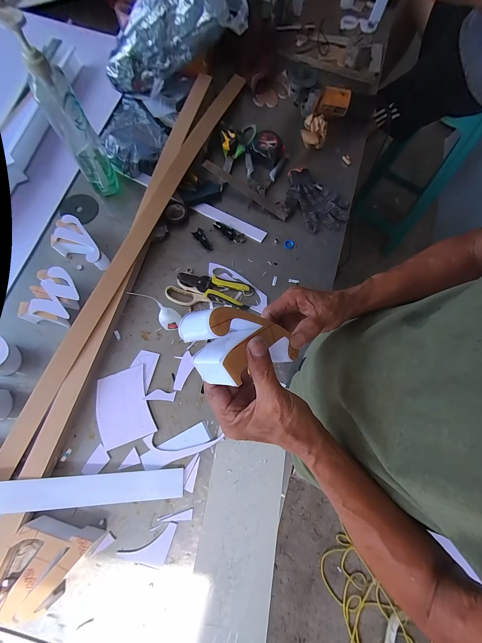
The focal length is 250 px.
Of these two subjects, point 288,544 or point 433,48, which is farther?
point 288,544

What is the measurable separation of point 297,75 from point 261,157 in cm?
22.1

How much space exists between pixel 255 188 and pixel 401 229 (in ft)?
4.64

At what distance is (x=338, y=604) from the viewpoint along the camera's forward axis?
944 mm

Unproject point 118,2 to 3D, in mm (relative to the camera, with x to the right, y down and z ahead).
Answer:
(-368, -958, 856)

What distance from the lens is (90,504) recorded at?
1.377 ft

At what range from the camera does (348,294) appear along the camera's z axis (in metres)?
0.33

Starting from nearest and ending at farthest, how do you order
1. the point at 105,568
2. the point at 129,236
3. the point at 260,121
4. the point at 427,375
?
the point at 427,375 < the point at 105,568 < the point at 129,236 < the point at 260,121

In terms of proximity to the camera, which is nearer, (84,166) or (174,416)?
(174,416)

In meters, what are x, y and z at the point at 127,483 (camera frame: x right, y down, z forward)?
(-0.207, 0.301, 0.438)

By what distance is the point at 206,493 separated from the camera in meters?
0.44

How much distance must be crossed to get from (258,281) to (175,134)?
1.379 feet

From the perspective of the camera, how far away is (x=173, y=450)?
46.6 cm

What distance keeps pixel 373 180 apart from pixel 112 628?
1.85 metres

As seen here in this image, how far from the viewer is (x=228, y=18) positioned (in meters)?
0.67

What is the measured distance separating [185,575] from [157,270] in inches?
23.79

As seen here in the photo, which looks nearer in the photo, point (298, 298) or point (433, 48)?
point (298, 298)

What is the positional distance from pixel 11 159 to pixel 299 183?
69.3 centimetres

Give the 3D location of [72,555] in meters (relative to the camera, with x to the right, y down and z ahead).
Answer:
(-0.268, 0.378, 0.375)

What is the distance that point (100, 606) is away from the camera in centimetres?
38.3

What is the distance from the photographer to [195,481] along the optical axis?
0.45 meters

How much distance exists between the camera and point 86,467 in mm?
456

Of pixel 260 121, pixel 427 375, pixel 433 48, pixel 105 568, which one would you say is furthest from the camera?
pixel 433 48
